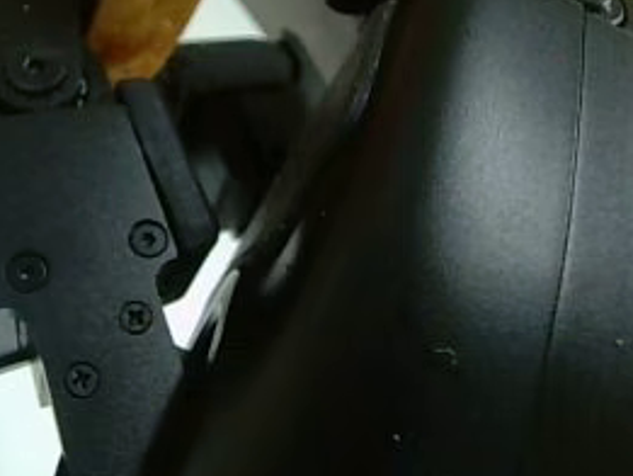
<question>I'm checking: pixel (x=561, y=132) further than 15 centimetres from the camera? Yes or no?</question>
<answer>no</answer>
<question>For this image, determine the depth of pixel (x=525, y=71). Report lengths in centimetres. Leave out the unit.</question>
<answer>7.2</answer>
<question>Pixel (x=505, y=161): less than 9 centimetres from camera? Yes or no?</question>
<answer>yes</answer>
